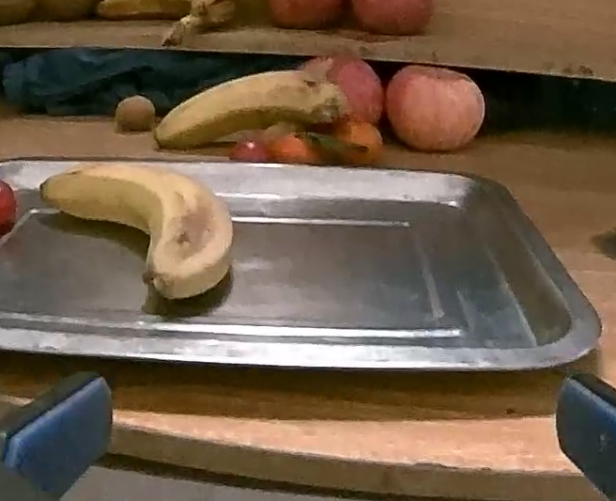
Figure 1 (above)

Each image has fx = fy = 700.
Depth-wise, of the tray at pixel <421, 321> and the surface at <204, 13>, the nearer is the tray at pixel <421, 321>.
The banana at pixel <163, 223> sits 28cm from the camera.
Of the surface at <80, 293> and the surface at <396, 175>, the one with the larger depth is the surface at <396, 175>.
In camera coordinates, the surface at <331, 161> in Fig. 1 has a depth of 41cm.
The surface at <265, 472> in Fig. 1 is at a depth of 19cm.
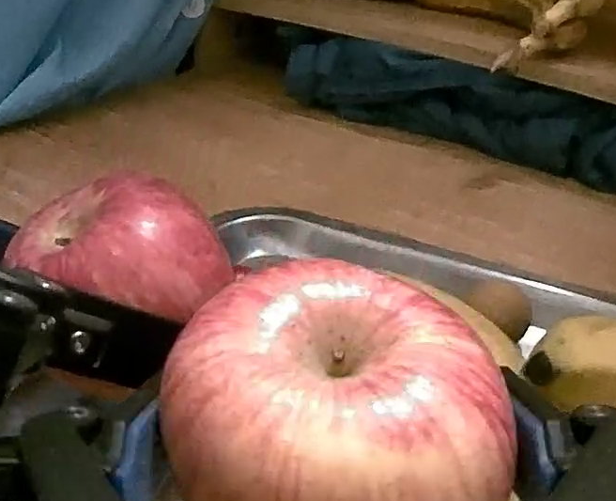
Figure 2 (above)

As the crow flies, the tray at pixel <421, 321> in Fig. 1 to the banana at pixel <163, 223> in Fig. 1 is 11cm.
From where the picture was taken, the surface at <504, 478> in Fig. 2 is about 10cm away.
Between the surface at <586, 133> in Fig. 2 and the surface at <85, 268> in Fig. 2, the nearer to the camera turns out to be the surface at <85, 268> in Fig. 2.
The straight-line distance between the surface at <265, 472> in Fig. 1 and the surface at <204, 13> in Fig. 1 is 40cm.
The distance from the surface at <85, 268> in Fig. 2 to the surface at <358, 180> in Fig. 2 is 23cm.
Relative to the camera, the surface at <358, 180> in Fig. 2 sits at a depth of 39cm.
